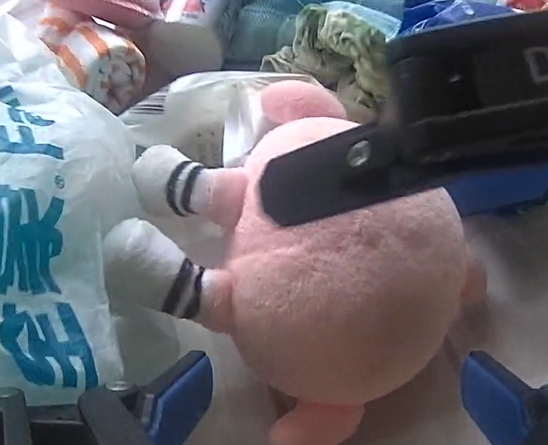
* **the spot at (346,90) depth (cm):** 25
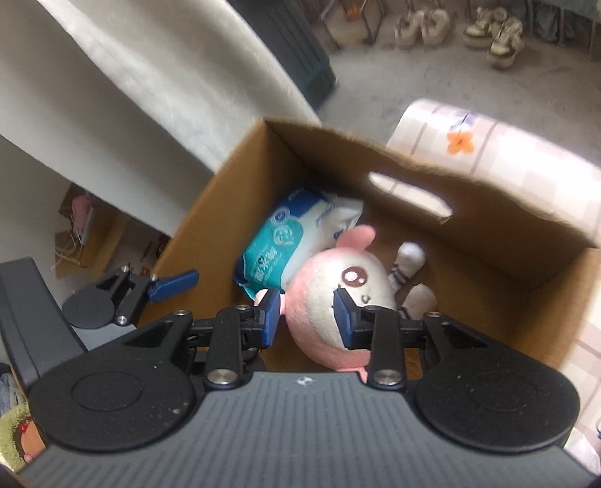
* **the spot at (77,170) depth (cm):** 45
